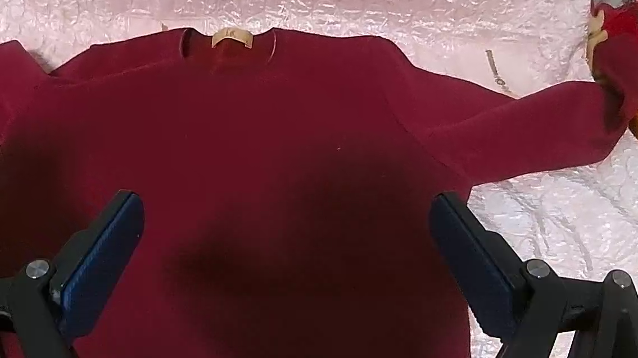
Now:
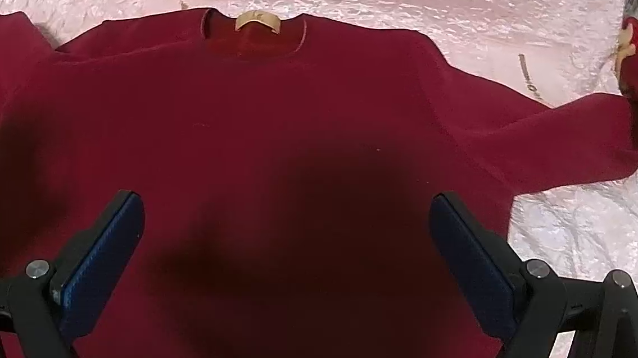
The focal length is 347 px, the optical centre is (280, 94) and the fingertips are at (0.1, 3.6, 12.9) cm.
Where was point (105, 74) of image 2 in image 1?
[94, 94]
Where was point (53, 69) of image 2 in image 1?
[49, 92]
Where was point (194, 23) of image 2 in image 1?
[174, 43]
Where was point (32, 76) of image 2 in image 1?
[29, 99]
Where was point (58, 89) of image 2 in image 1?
[53, 110]
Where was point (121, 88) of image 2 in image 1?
[108, 106]
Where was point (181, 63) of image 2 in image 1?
[161, 80]
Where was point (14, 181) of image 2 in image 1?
[18, 194]
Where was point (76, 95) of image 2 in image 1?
[69, 114]
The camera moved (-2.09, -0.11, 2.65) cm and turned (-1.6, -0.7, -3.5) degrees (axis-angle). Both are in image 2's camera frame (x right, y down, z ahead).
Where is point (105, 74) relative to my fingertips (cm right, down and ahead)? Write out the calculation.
Same point in image 1: (94, 94)
Lens distortion: too large to triangulate
Depth by eye ≈ 23.7 cm
Right of the camera ≈ -13.2 cm
Down from the camera ≈ -1.6 cm
From the fingertips = (right, down, depth) - fingertips = (-13.2, -1.6, 23.7) - (0.1, 3.6, 12.9) = (-13.3, -5.2, 10.8) cm
Is that point where the fingertips would close? no
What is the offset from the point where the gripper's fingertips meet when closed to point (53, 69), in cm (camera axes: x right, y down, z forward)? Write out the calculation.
Same point in image 1: (49, 92)
Lens distortion: too large to triangulate
Depth by eye ≈ 23.1 cm
Right of the camera ≈ -18.0 cm
Down from the camera ≈ -2.0 cm
From the fingertips = (right, down, depth) - fingertips = (-18.0, -2.0, 23.1) - (0.1, 3.6, 12.9) = (-18.1, -5.6, 10.2) cm
Is that point where the fingertips would close? no
